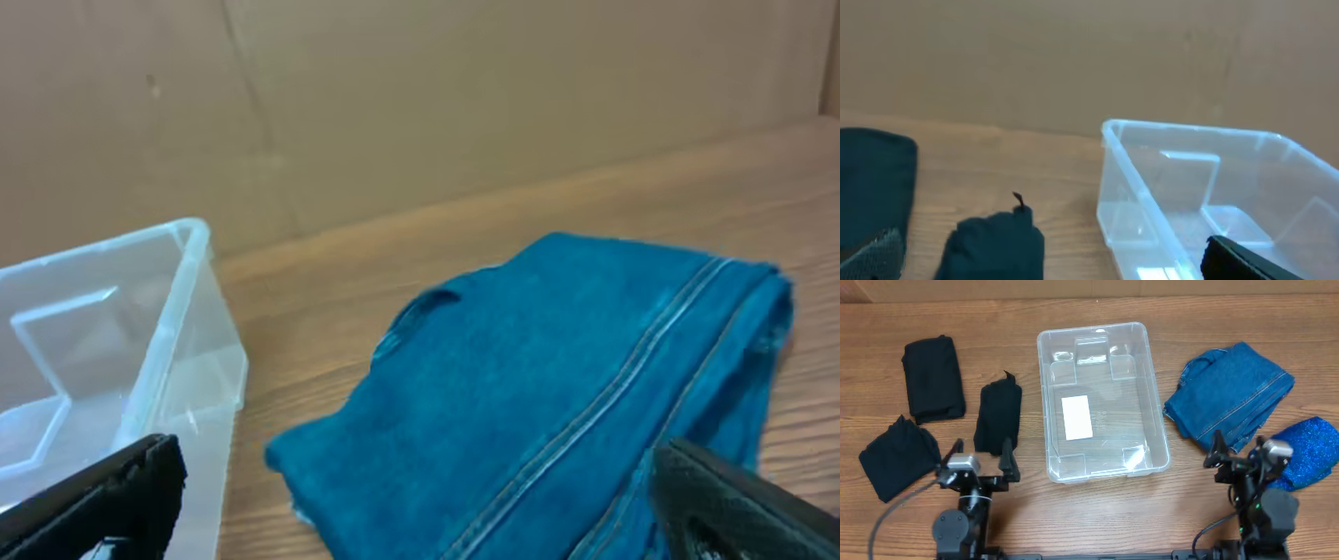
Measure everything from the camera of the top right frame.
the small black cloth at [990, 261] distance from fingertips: 24.1 cm
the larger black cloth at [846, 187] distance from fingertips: 35.1 cm
